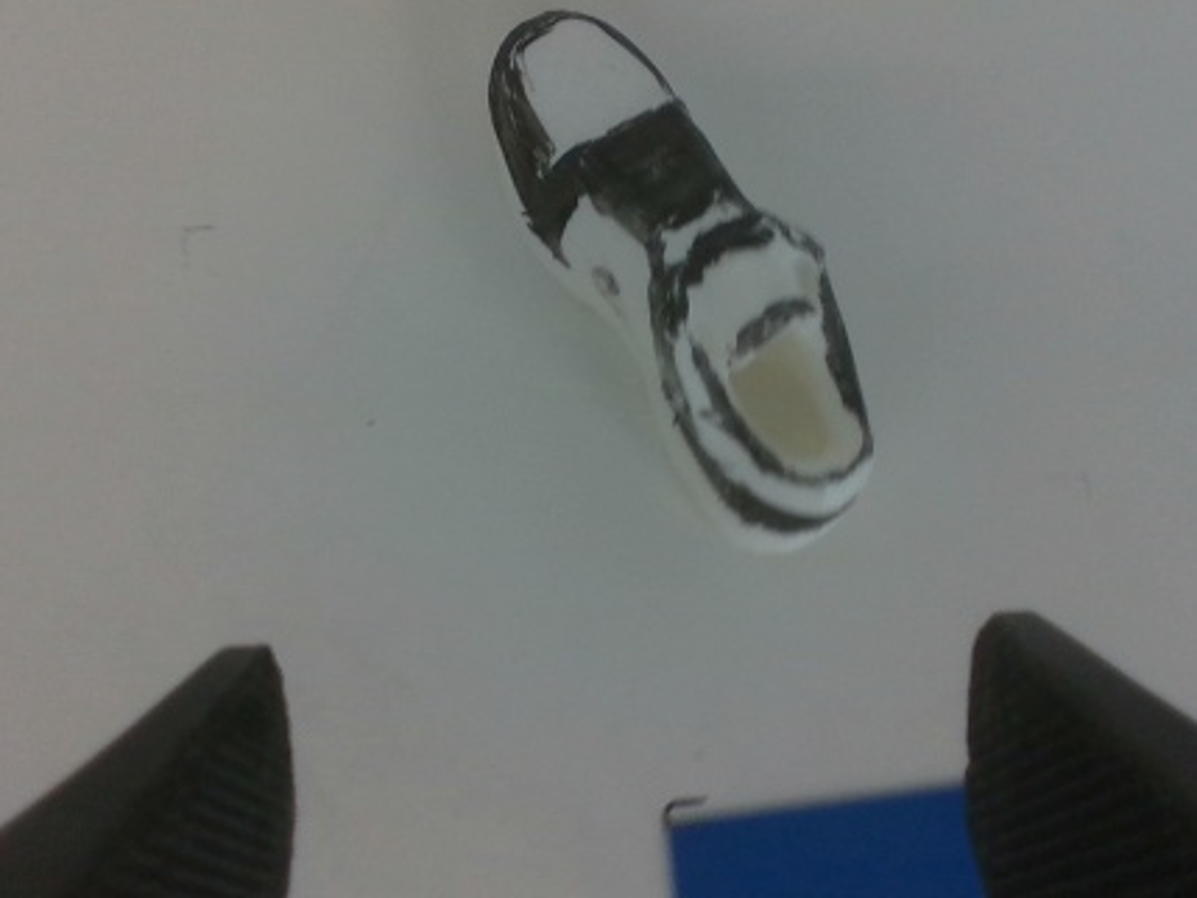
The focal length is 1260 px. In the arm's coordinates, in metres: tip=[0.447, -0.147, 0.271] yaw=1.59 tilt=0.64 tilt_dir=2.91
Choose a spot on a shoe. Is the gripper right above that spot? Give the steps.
Shoe: at (684, 285)
Where the gripper would land: (486, 711)
Error right in the picture ≈ 0.046 m
Error up in the picture ≈ 0.098 m
Picture right, in the arm's axes = (cos(yaw), sin(yaw)) = (cos(1.59), sin(1.59)) = (-0.019, 1.000)
Picture up, in the arm's axes = (-sin(yaw), cos(yaw)) = (-1.000, -0.019)
Move = error right × picture right + error up × picture up = 0.046 × (-0.019, 1.000) + 0.098 × (-1.000, -0.019) = (-0.099, 0.044) m
New position = tip + move = (0.447, -0.147) + (-0.099, 0.044) = (0.348, -0.103) m
Length of the move = √((-0.099)² + 0.044²) = 0.108 m
Lined up (within 0.02 m)? 0.108 ≥ 0.02, so no
